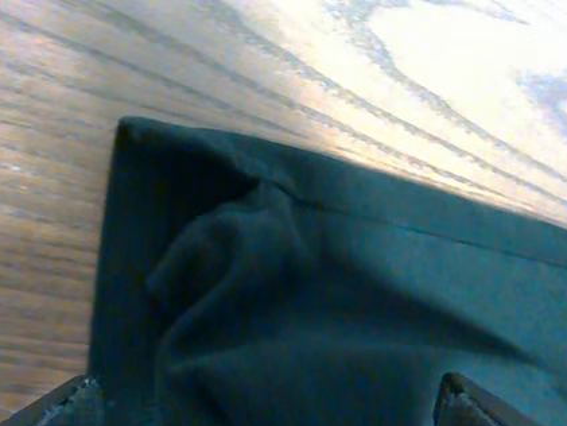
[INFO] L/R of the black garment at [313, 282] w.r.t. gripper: right
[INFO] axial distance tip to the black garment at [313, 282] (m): 0.059
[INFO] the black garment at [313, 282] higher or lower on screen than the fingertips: higher
